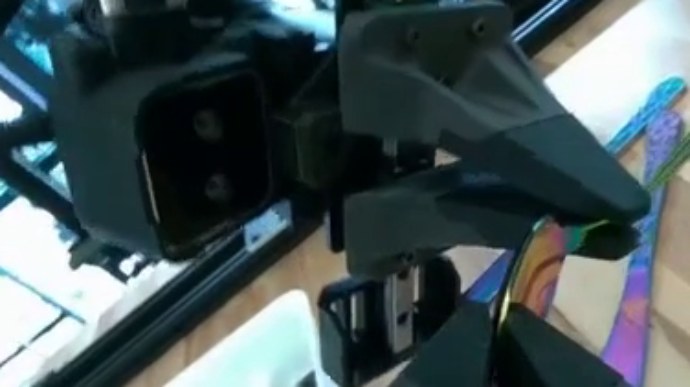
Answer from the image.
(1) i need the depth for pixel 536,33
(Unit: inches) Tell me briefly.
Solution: Along the camera's viewing axis, pixel 536,33 is 19in out.
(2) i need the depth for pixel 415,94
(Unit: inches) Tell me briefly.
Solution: Along the camera's viewing axis, pixel 415,94 is 6in out.
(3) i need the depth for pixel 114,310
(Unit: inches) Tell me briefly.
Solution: Along the camera's viewing axis, pixel 114,310 is 26in out.
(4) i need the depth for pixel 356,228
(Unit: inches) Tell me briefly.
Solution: Along the camera's viewing axis, pixel 356,228 is 7in out.
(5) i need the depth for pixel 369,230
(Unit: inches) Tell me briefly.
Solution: Along the camera's viewing axis, pixel 369,230 is 7in out.
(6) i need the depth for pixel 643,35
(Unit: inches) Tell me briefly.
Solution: Along the camera's viewing axis, pixel 643,35 is 16in out.
